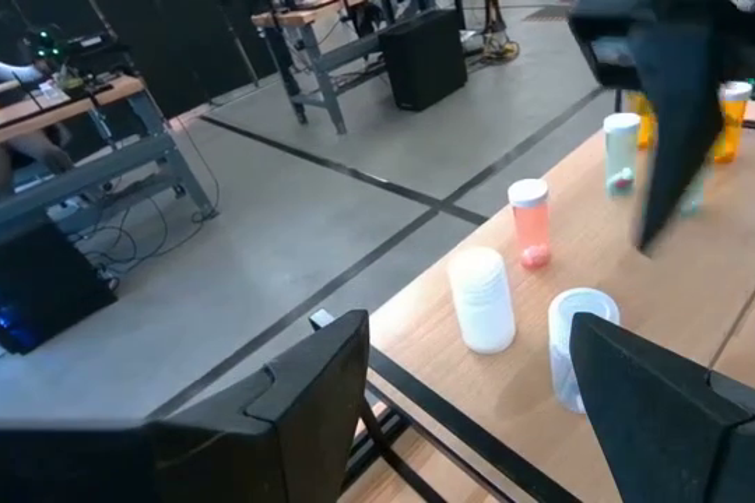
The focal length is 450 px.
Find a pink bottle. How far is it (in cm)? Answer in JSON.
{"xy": [529, 190], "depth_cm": 29.9}
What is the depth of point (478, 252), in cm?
25.4
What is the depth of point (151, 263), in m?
2.435
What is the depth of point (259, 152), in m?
3.482
